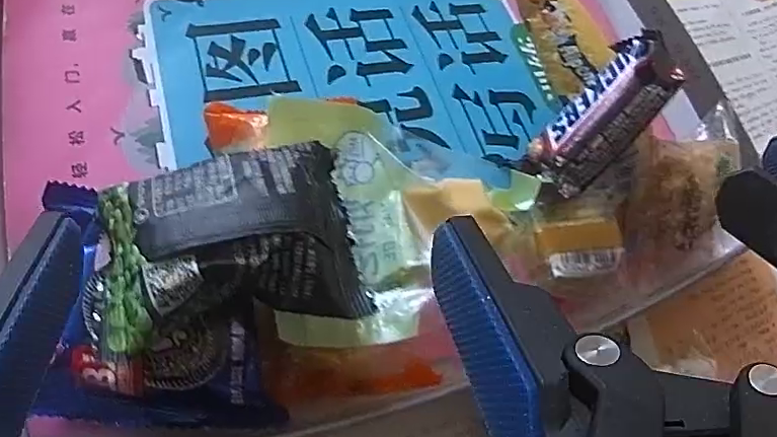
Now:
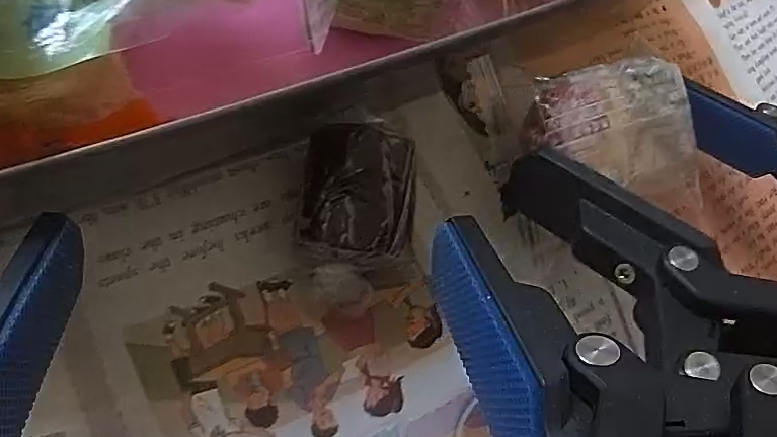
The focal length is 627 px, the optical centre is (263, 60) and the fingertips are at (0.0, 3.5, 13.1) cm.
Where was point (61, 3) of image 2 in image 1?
[369, 283]
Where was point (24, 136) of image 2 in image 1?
[339, 383]
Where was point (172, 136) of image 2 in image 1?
[453, 392]
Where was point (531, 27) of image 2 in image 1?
[662, 301]
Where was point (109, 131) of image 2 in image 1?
[404, 383]
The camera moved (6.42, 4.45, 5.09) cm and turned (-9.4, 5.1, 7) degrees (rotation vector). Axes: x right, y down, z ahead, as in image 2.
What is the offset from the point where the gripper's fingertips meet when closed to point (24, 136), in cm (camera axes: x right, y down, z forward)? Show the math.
Same point in image 1: (339, 383)
Lens distortion: too large to triangulate
Depth ~ 11.8 cm
Right of the camera ~ -4.8 cm
Down from the camera ~ 1.5 cm
From the fingertips = (right, down, depth) - fingertips = (-4.8, 1.5, 11.8) - (0.0, 3.5, 13.1) = (-4.8, -2.0, -1.3) cm
If I closed now, would that point be between the fingertips? no
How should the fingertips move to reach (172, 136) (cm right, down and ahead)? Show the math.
Same point in image 1: (453, 392)
Lens distortion: too large to triangulate
Depth ~ 11.5 cm
Right of the camera = (x - centre x) * depth / focal length = (172 - 263) * 11.5 / 627 = -1.7 cm
Down from the camera = (y - centre y) * depth / focal length = (136 - 60) * 11.5 / 627 = 1.4 cm
From the fingertips = (right, down, depth) - fingertips = (-1.7, 1.4, 11.5) - (0.0, 3.5, 13.1) = (-1.7, -2.1, -1.6) cm
If I closed now, would that point be between the fingertips? no
